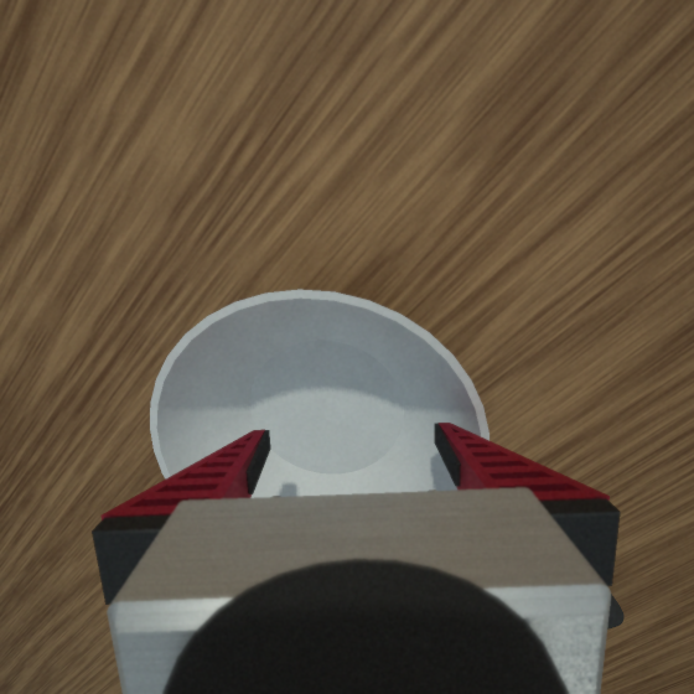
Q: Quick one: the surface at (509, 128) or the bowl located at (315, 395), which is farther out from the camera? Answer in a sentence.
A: The bowl located at (315, 395) is further away.
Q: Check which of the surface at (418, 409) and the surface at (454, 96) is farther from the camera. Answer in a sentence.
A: The surface at (418, 409) is further.
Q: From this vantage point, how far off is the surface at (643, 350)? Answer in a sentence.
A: It's about 0.170 meters away.
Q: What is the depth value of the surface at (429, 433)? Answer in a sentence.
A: The depth is 0.181 meters.
